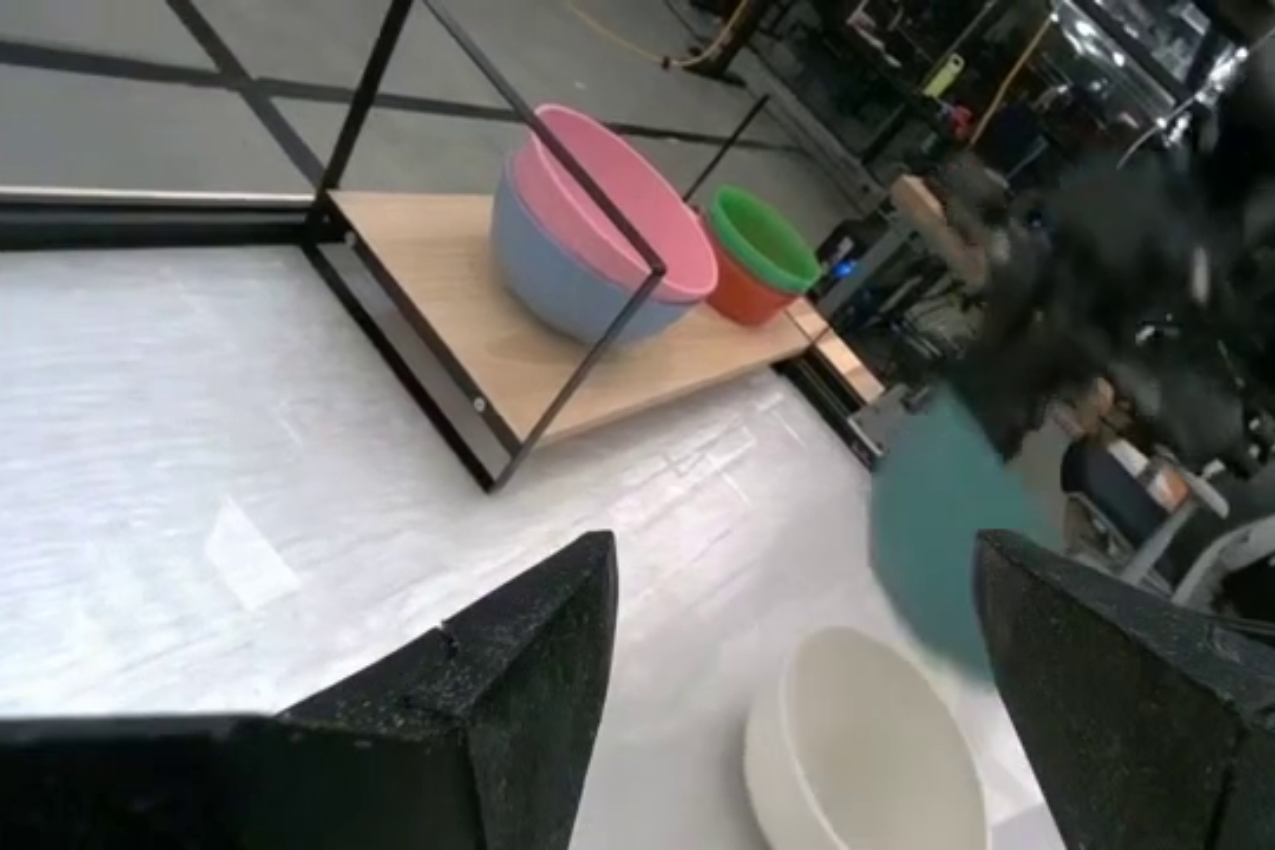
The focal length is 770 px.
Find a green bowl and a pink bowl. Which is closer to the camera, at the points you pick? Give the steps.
Green bowl: pixel (759, 237), depth: about 71.2 cm
Pink bowl: pixel (622, 173), depth: about 52.8 cm
Depths: 52.8 < 71.2
Closer to the camera: pink bowl
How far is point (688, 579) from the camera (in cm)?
50.9
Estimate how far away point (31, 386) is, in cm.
32.2
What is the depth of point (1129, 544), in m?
2.31
